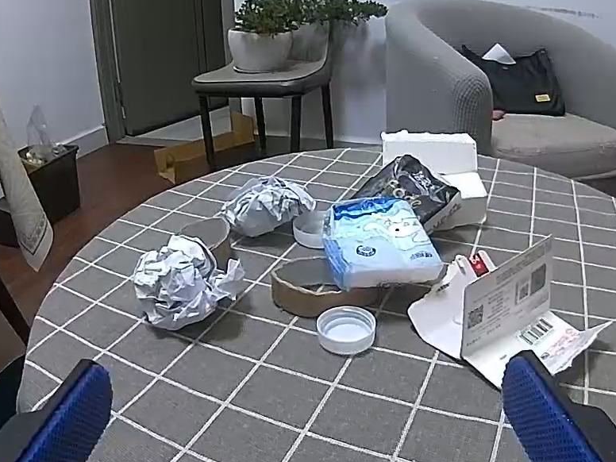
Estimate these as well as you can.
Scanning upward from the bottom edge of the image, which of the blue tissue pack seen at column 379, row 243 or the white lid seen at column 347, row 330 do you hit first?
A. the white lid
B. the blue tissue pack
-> A
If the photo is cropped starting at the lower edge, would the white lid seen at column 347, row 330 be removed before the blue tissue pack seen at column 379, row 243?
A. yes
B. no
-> A
